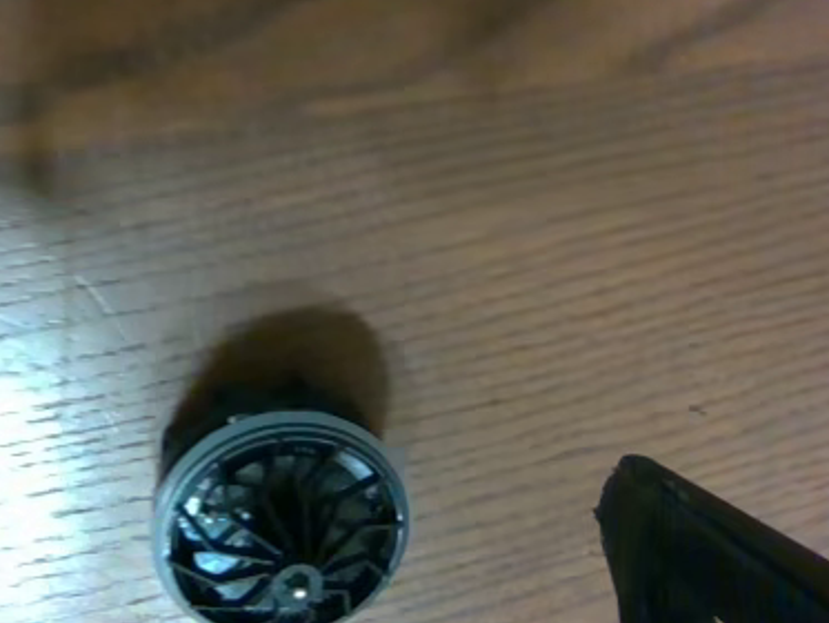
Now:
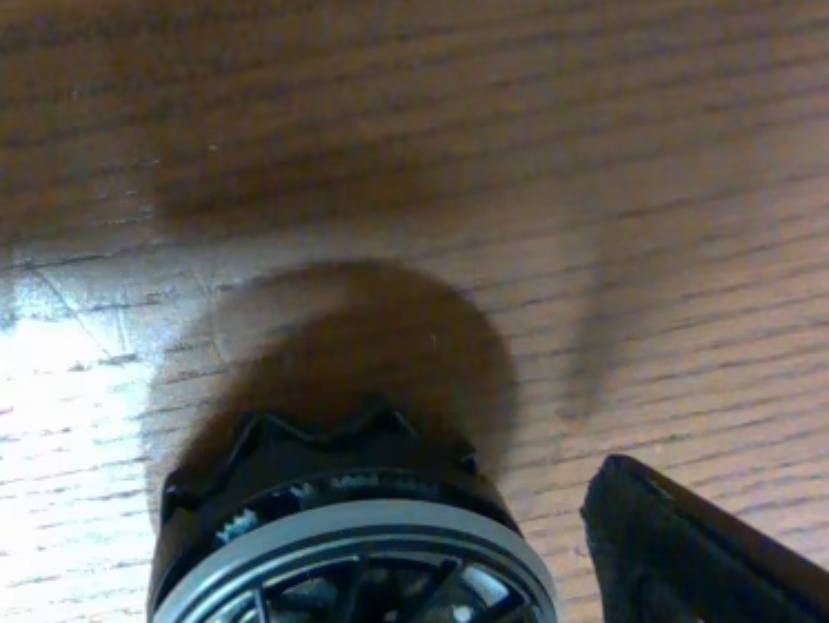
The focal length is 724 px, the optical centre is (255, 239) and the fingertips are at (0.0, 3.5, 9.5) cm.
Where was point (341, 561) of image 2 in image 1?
[266, 444]
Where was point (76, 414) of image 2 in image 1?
[106, 385]
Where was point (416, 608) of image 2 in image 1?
[310, 478]
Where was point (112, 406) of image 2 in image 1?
[129, 379]
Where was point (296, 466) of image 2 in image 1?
[247, 404]
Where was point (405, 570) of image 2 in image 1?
[304, 457]
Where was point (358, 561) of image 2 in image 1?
[276, 444]
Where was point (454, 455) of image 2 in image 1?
[345, 406]
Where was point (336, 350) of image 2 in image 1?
[267, 340]
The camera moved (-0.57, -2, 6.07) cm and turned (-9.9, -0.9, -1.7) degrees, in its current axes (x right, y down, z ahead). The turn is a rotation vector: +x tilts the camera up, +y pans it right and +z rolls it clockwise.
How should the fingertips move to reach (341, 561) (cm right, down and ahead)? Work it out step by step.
Match in image 1: (266, 444)
Lens distortion: small
With the camera's turn undone = (266, 444) rotated by (9.9, 0.9, 1.7) degrees = (273, 314)
Shift in y = 314 - 561 = -247 px
Pixels from centre = 314 - 239 = 75 px
Depth = (focal length * move down - pixels from centre * move ahead) / shift = (724 * (-2) - 75 * 6.07) / (-247) = (-1448 - 455.25) / (-247) = -1903.25 / (-247) = 7.7 cm
Right of the camera = (x - centre x) * depth / focal length = (341 - 255) * 7.7 / 724 = 0.9 cm
Down from the camera = (y - centre y) * depth / focal length = (561 - 239) * 7.7 / 724 = 3.4 cm
Offset = (right, down, depth) - fingertips = (0.9, 3.4, 7.7) - (0.0, 3.5, 9.5) = (0.9, -0.1, -1.8) cm
Between the fingers? yes
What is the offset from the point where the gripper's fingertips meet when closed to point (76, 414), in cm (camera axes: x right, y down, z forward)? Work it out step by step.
Match in image 1: (106, 385)
Lens distortion: small
With the camera's turn undone = (106, 385) rotated by (9.9, 0.9, 1.7) degrees = (118, 254)
Shift in y = 254 - 414 = -160 px
Pixels from centre = 254 - 239 = 15 px
Depth = (focal length * move down - pixels from centre * move ahead) / shift = (724 * (-2) - 15 * 6.07) / (-160) = (-1448 - 91.05) / (-160) = -1539.05 / (-160) = 9.6 cm
Right of the camera = (x - centre x) * depth / focal length = (76 - 255) * 9.6 / 724 = -2.4 cm
Down from the camera = (y - centre y) * depth / focal length = (414 - 239) * 9.6 / 724 = 2.3 cm
Offset = (right, down, depth) - fingertips = (-2.4, 2.3, 9.6) - (0.0, 3.5, 9.5) = (-2.4, -1.2, 0.1) cm
Between the fingers? maybe
